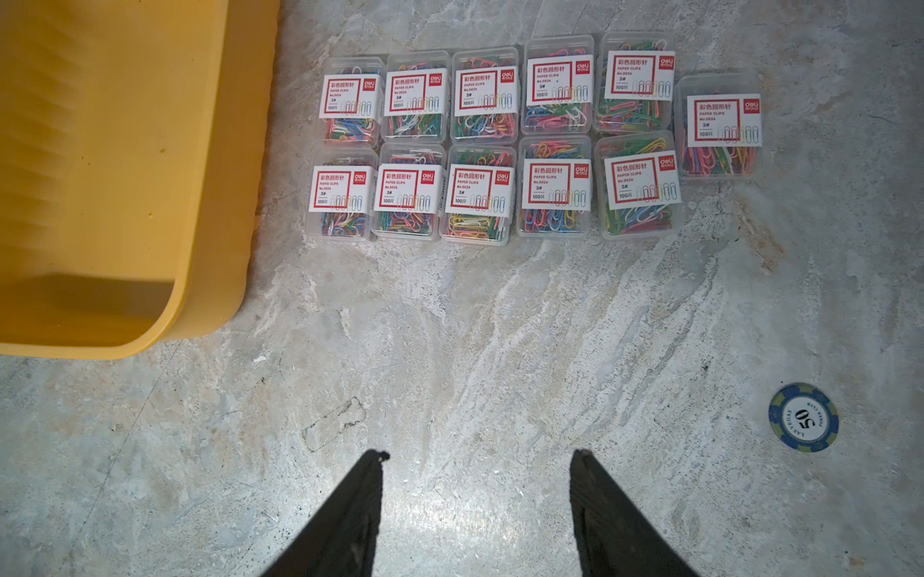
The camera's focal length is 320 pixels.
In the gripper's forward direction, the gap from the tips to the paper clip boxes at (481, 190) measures 18.0 cm.
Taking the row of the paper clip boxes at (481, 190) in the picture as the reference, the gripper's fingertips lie below it.
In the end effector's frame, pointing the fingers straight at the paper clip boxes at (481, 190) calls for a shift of 0.6 cm right and 4.0 cm up.
